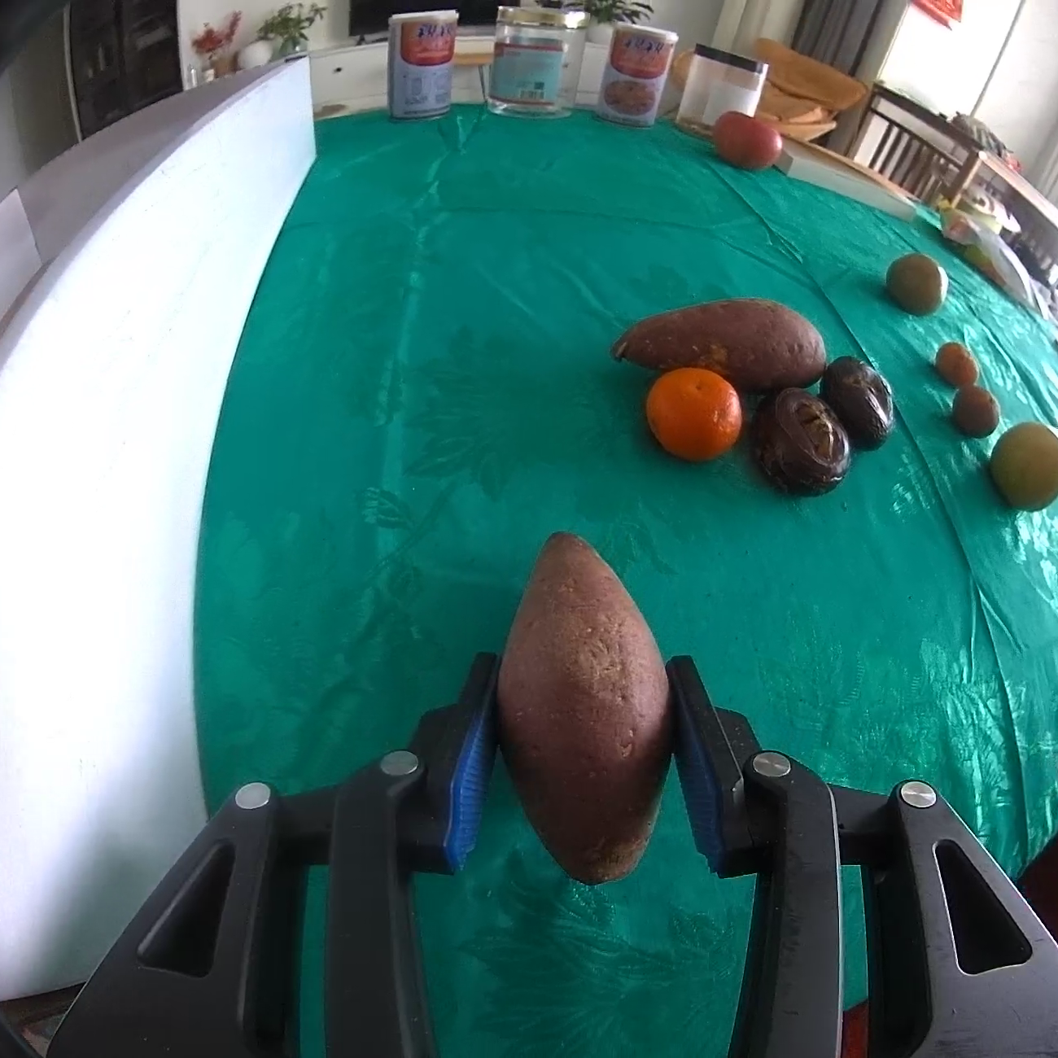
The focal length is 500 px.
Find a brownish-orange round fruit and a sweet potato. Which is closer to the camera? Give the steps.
Brownish-orange round fruit: at (693, 405), depth: about 16.1 cm
Sweet potato: at (585, 725), depth: about 9.0 cm
Comparison: 9.0 < 16.1
Closer: sweet potato
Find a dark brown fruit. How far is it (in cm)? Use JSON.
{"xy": [797, 435], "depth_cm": 16.6}
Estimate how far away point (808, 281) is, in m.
0.269
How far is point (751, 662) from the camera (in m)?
0.145
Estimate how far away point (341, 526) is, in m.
0.144
